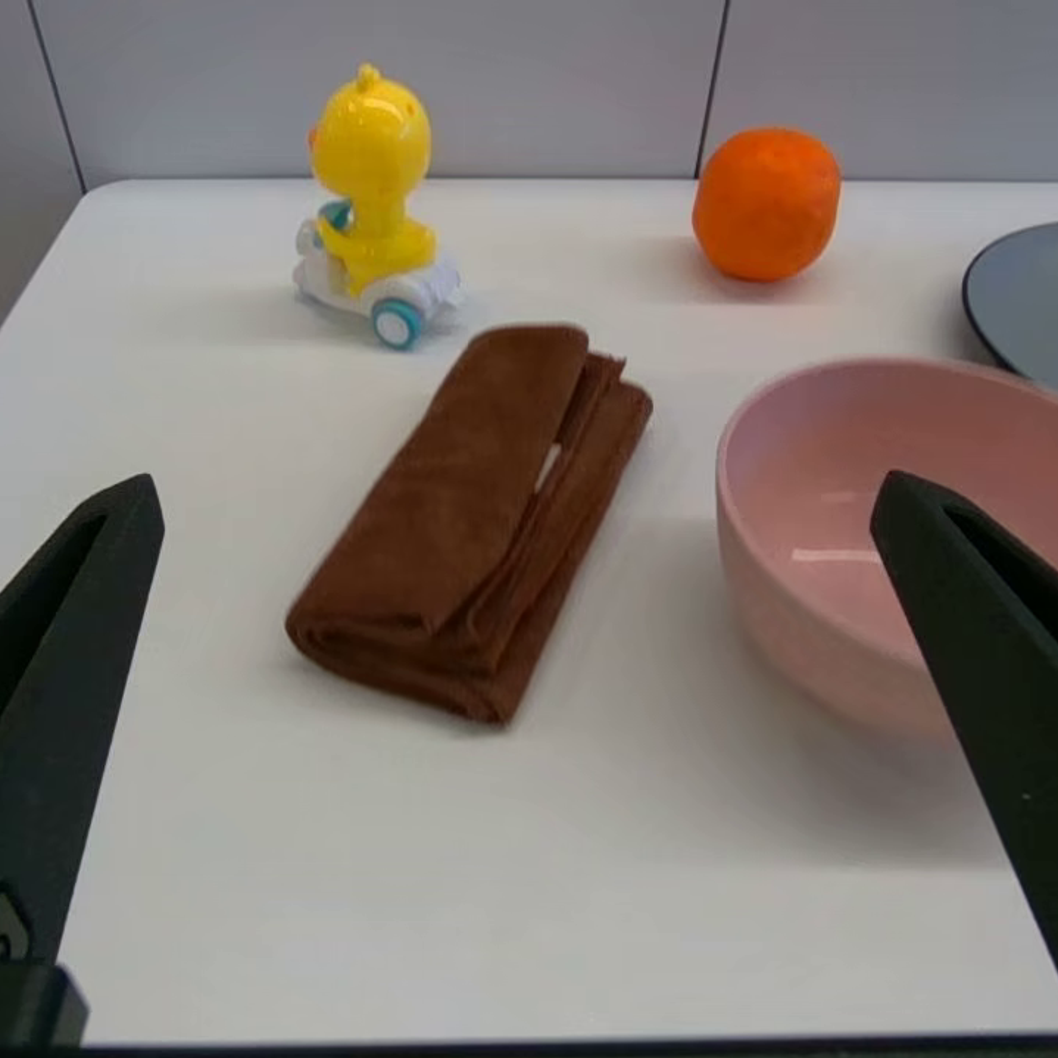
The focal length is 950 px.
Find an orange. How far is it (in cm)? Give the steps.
Location: (768, 178)
Edge pixels: (755, 279), (776, 128)
Size in the image = √((776 − 755)² + (279 − 128)²) = 152 px
Real size ≈ 7.5 cm
Depth = focal length × real size / size in the image = 950 × 7.5 / 152 = 46.9 cm
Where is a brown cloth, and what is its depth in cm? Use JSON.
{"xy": [421, 615], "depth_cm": 30.8}
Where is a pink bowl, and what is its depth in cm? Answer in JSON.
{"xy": [852, 421], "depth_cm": 35.4}
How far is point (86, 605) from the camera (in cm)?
9.5
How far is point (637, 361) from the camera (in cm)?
47.2
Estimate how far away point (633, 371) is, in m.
0.47
